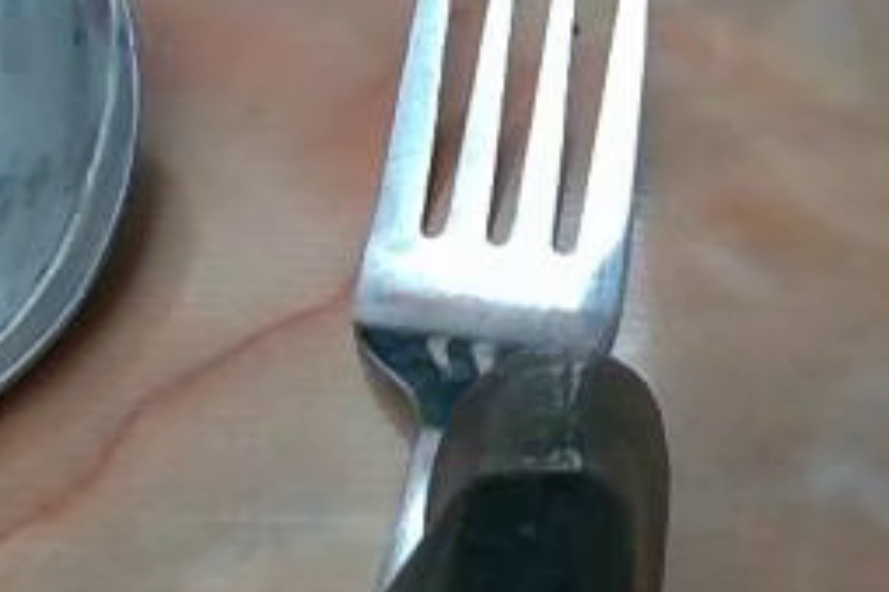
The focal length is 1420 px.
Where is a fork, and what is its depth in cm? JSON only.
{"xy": [453, 296], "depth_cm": 12.3}
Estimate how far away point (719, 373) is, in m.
0.123
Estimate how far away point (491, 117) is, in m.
0.136
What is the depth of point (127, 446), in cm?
11.5
